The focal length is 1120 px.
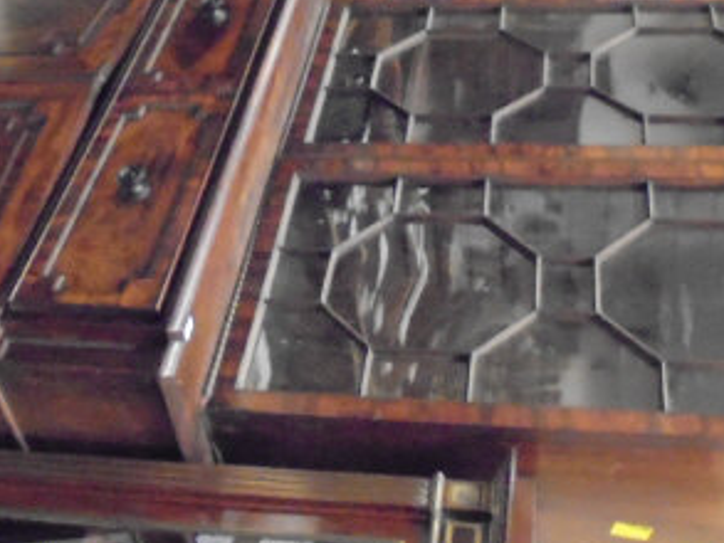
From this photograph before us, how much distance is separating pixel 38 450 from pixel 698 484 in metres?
0.77

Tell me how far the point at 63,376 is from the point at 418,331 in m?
0.42

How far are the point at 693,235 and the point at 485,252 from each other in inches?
10.4

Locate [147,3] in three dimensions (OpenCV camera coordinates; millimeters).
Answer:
(-314, -392, 1614)

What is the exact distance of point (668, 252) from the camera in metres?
1.43

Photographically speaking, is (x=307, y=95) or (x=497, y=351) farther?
(x=307, y=95)

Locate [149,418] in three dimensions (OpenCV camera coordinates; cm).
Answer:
(-24, 17, 127)

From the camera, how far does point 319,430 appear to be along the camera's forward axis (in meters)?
1.31

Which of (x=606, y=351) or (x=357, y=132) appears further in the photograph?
(x=357, y=132)

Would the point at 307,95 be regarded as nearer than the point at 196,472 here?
No

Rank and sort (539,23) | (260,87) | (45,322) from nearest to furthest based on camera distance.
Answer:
(45,322), (260,87), (539,23)

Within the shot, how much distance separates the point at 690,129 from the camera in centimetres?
157

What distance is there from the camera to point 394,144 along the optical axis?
5.20 feet

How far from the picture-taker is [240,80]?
4.84ft

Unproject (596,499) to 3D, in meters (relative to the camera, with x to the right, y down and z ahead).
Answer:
(0.28, 0.27, 1.37)

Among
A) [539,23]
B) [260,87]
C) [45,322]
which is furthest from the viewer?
[539,23]

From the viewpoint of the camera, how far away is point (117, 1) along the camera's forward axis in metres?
1.63

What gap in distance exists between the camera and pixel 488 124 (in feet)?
5.28

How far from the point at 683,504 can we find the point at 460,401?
0.99 ft

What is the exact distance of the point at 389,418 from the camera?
1.28m

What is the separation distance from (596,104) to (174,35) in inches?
24.1

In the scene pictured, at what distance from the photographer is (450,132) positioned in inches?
63.3

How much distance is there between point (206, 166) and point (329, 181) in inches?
9.4
